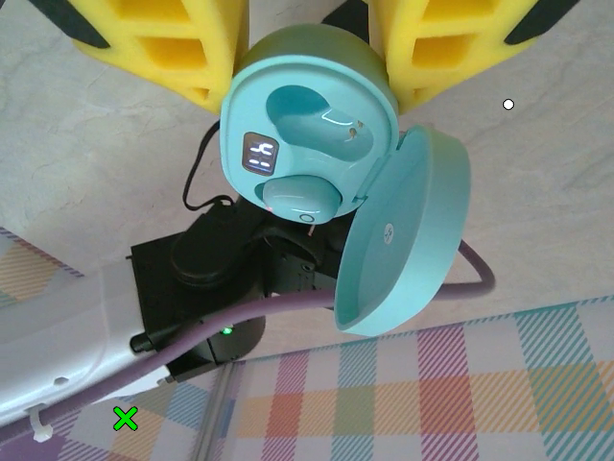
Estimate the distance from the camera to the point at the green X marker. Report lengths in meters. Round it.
0.76

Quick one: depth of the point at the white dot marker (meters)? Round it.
0.35

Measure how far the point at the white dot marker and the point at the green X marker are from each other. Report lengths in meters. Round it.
0.87

